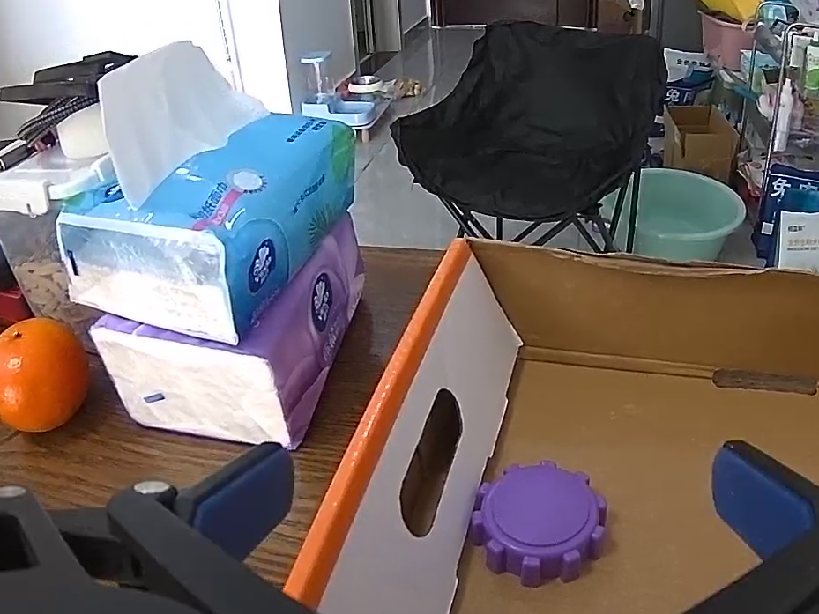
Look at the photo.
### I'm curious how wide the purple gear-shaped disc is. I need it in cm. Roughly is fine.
Around 5 cm.

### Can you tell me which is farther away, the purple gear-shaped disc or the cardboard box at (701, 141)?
The cardboard box.

